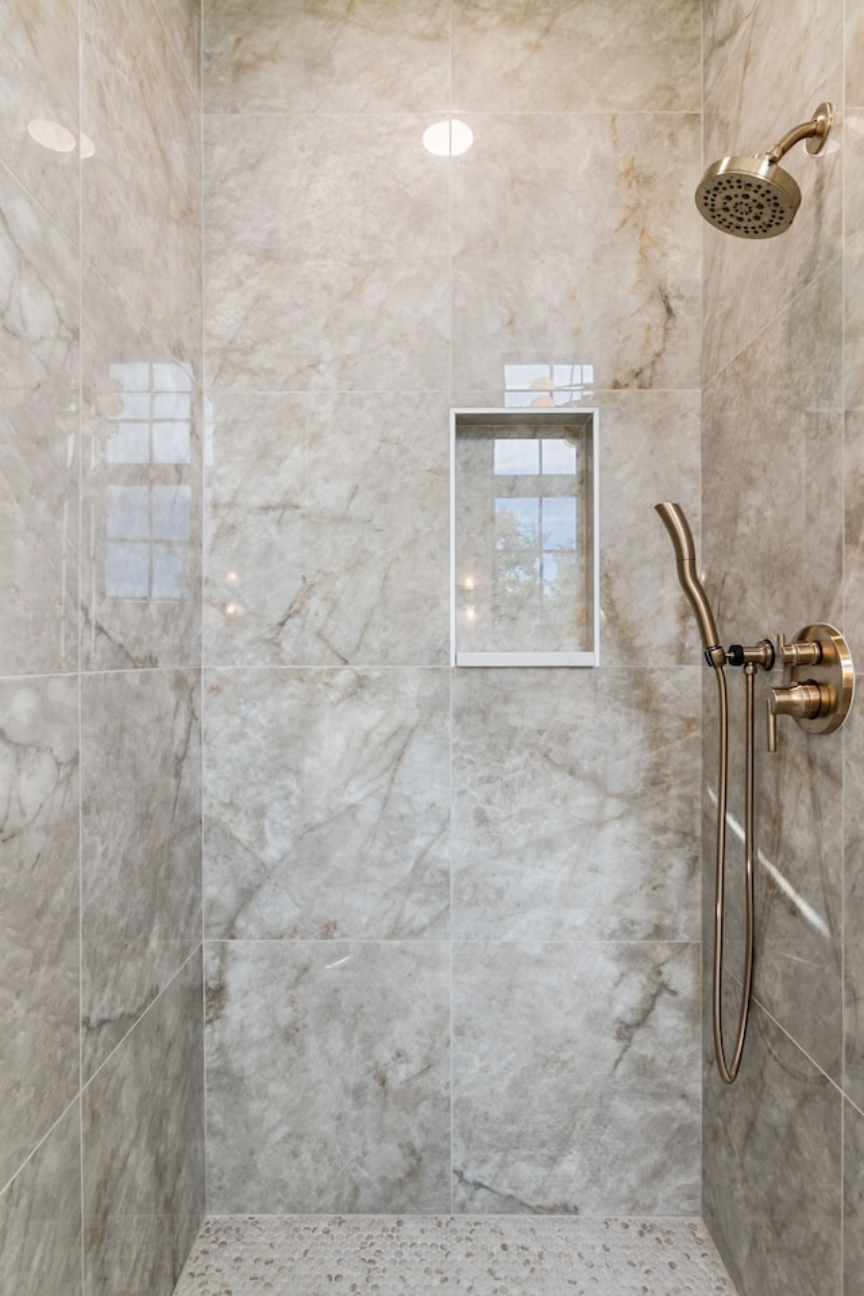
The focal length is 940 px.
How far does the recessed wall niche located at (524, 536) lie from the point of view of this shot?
around 79.3 inches
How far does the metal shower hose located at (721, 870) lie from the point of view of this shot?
around 66.2 inches
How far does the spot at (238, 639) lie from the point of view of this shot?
around 77.8 inches
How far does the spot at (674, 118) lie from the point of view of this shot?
around 76.9 inches
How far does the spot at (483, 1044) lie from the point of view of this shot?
around 77.1 inches
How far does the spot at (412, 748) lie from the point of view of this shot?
around 77.3 inches
